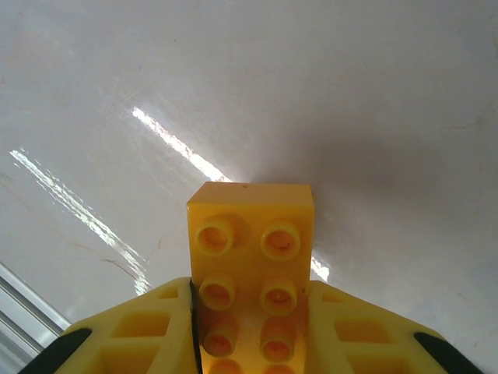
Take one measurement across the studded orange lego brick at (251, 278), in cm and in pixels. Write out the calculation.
True size ≈ 3.0 cm
Edges: (192, 278), (309, 278)
Apparent size = 309 − 192 = 117 px
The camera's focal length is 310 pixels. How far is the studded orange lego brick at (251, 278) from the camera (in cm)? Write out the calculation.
Depth = focal length × true size / apparent size = 310 × 3.0 / 117 = 7.9 cm
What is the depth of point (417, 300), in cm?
13.1
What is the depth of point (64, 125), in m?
0.152
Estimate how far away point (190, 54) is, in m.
0.125
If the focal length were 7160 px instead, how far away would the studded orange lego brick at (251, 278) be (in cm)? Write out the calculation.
Depth = focal length × true size / apparent size = 7160 × 3.0 / 117 = 183.6 cm
